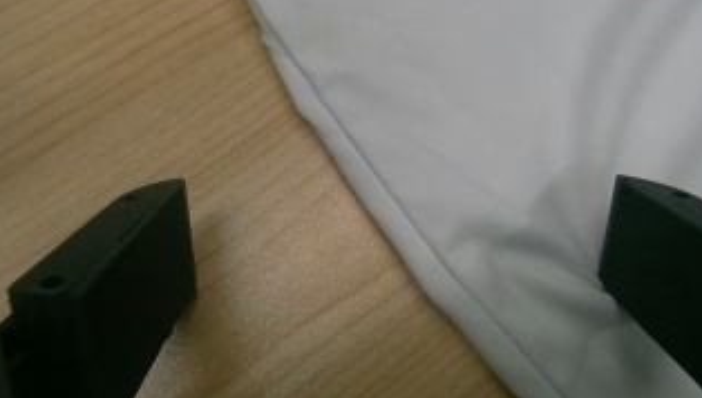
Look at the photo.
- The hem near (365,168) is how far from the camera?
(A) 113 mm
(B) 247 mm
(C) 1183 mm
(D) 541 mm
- A
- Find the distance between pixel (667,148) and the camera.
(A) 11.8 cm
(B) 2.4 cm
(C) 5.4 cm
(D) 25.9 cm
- A
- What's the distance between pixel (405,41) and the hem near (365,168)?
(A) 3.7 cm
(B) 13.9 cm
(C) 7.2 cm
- A
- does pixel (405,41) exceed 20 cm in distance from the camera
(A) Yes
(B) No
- B
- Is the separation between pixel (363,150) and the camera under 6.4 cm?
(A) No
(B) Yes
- A
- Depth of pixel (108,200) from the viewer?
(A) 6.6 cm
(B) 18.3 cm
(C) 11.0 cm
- C
